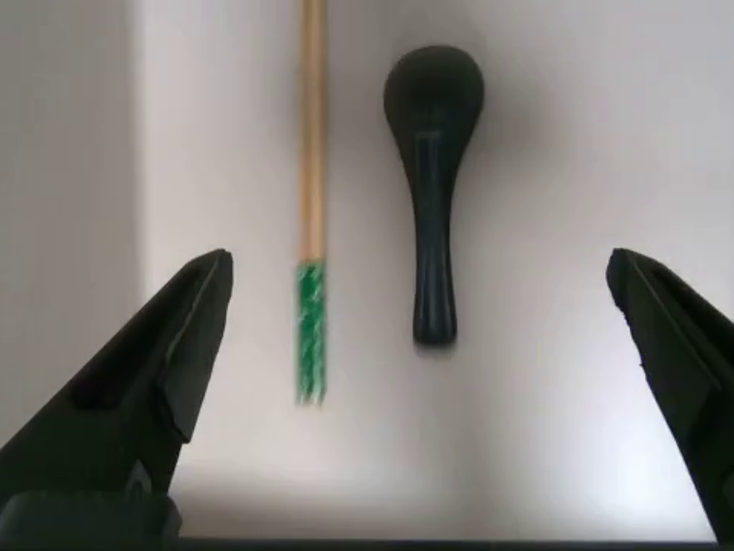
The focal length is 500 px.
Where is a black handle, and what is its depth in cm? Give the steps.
Position in the image: (435, 86)
Edge pixels: (433, 46), (433, 345)
Apparent size = 345 - 46 = 299 px
Physical size ≈ 14.4 cm
Depth = focal length × physical size / apparent size = 500 × 14.4 / 299 = 24.1 cm
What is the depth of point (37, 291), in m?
0.213
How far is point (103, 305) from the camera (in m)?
0.250
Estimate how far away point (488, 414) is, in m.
0.273
